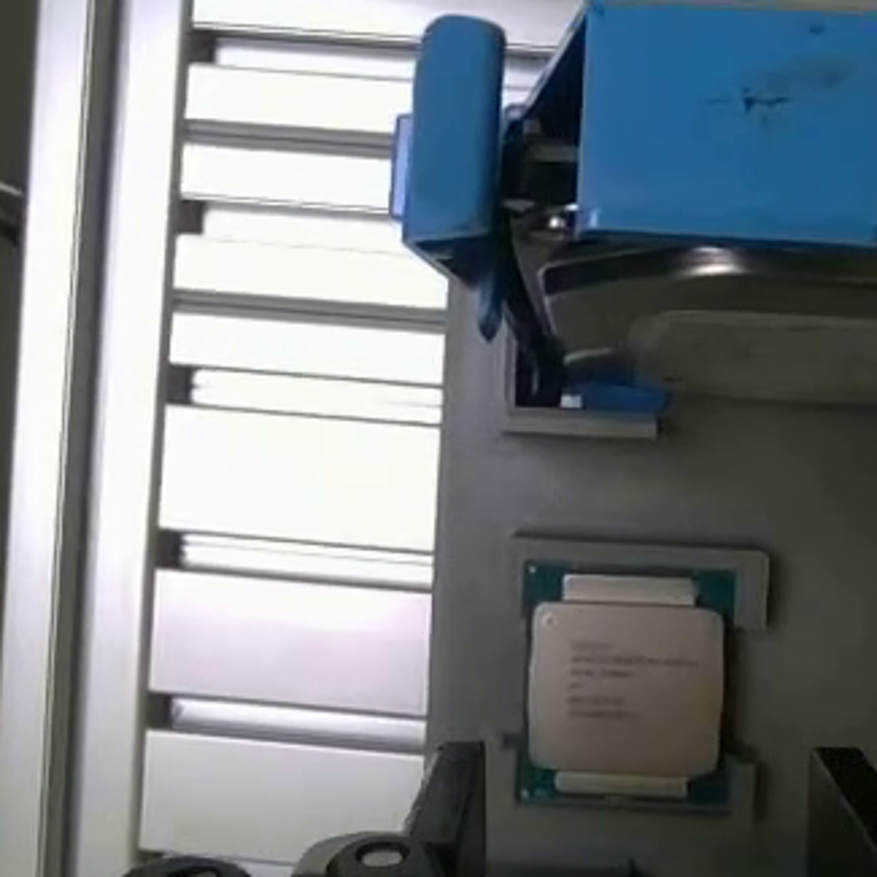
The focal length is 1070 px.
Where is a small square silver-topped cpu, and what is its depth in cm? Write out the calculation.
Location: (624, 686)
Edge pixels: (530, 687), (721, 694)
Apparent size = √((721 - 530)² + (694 - 687)²) = 191 px
Actual size ≈ 4.2 cm
Depth = focal length × actual size / apparent size = 1070 × 4.2 / 191 = 23.5 cm
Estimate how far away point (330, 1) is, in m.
0.249
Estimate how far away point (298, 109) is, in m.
0.250
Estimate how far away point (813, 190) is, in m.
0.087
